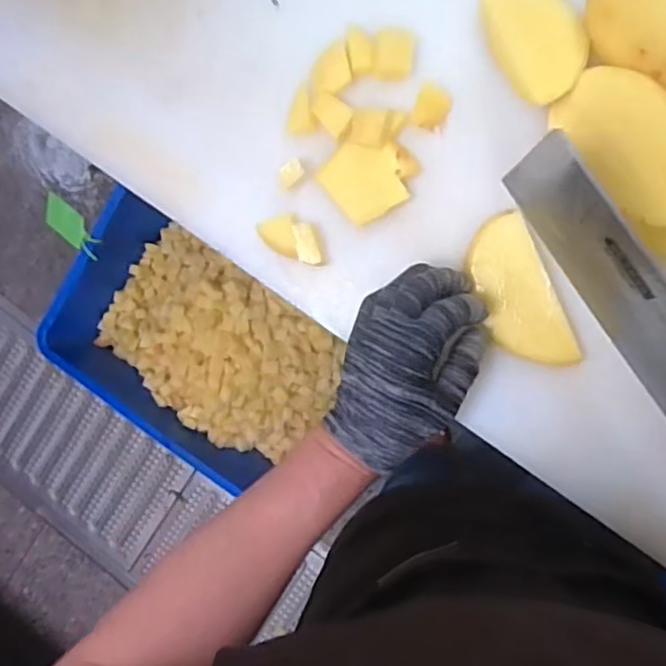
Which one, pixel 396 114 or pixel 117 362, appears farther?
pixel 117 362

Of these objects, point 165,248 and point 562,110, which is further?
point 165,248

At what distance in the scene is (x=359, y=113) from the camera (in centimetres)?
44.9

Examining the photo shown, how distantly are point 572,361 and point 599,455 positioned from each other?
68 millimetres

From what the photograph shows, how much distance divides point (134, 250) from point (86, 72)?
0.870 m

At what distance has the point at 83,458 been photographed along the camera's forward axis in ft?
5.146

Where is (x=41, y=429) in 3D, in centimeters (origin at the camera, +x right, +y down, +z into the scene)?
(-73.8, 24.5, 165.9)

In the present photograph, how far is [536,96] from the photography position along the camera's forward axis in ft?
1.334

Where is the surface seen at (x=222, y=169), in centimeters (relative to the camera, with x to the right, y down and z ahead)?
(-8.5, -12.6, 50.6)

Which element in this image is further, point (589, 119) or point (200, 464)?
point (200, 464)

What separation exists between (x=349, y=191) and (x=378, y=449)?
0.589 feet

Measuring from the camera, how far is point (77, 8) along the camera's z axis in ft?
1.662

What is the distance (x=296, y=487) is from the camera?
1.334ft

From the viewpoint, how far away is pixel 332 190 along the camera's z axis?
1.528ft

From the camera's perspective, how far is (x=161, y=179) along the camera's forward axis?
20.08 inches

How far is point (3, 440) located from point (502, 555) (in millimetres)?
1568

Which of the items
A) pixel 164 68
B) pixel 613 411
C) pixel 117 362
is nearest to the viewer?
pixel 613 411

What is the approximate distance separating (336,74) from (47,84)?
233 millimetres

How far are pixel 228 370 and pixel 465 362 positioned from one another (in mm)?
868

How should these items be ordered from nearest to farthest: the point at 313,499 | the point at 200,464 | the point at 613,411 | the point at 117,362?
the point at 313,499 → the point at 613,411 → the point at 200,464 → the point at 117,362

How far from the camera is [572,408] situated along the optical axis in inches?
17.74

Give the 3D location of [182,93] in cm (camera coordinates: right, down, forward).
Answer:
(-11.6, -18.5, 50.6)

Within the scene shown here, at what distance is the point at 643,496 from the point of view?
1.413 feet
